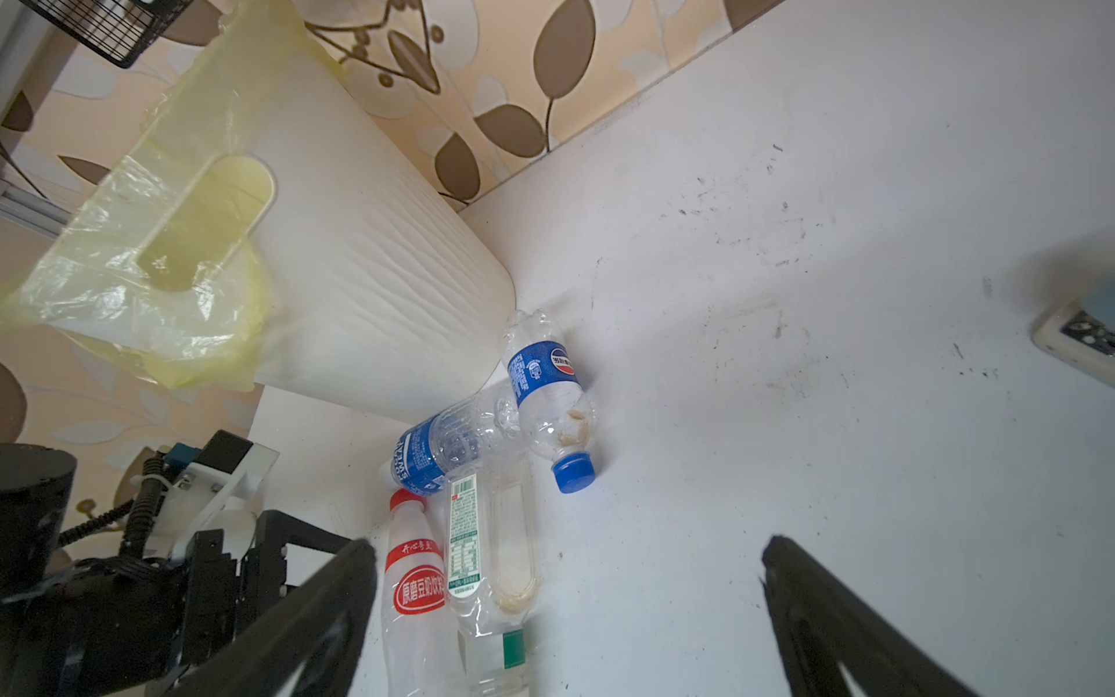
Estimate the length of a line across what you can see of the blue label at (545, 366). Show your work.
True size ≈ 5.3 cm
Edge pixels: (510, 380), (568, 358)
Apparent size = √((568 − 510)² + (380 − 358)²) = 62 px
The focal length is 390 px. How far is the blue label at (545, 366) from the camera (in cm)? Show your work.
Depth = focal length × true size / apparent size = 390 × 5.3 / 62 = 33.3 cm
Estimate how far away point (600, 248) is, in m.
0.429
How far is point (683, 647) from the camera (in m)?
0.246
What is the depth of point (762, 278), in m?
0.321
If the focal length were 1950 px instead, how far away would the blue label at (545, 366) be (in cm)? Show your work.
Depth = focal length × true size / apparent size = 1950 × 5.3 / 62 = 166.7 cm
